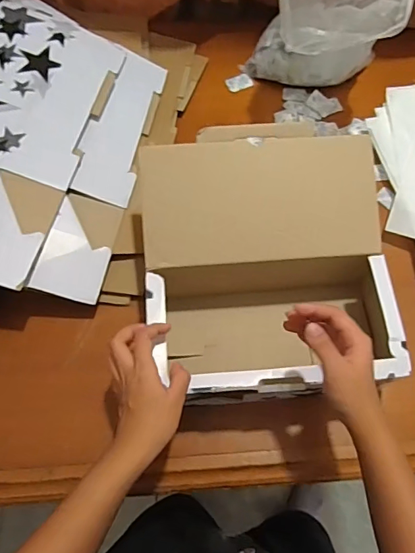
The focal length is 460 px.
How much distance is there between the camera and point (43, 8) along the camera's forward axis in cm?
72.3

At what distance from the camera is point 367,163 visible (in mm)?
531

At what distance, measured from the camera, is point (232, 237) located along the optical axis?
0.560 m

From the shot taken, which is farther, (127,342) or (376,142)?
(376,142)

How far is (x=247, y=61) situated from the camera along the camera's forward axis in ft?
2.593

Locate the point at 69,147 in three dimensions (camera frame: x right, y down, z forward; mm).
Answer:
(-186, -175, 633)

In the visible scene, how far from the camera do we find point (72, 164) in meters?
0.628

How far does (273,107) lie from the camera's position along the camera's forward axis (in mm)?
761

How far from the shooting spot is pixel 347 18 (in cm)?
59.1

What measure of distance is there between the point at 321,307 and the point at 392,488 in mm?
168

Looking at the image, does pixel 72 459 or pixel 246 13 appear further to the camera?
pixel 246 13

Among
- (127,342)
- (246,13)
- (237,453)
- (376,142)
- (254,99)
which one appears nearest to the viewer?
(127,342)

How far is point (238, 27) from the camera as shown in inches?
33.58

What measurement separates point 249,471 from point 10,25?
69.9 centimetres

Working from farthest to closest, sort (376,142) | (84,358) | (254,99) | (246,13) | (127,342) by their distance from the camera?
(246,13)
(254,99)
(376,142)
(84,358)
(127,342)

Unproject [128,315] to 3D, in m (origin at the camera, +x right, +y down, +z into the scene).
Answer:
(-0.106, 0.053, 0.625)

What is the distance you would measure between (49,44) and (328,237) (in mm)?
494

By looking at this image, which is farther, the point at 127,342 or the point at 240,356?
the point at 240,356

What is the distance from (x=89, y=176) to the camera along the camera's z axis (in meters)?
0.635

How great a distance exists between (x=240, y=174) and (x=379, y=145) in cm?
27.1

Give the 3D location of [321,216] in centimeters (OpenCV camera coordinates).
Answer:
(13.9, -7.2, 54.9)

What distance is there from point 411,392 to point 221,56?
63.5cm

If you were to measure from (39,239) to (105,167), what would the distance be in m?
0.144
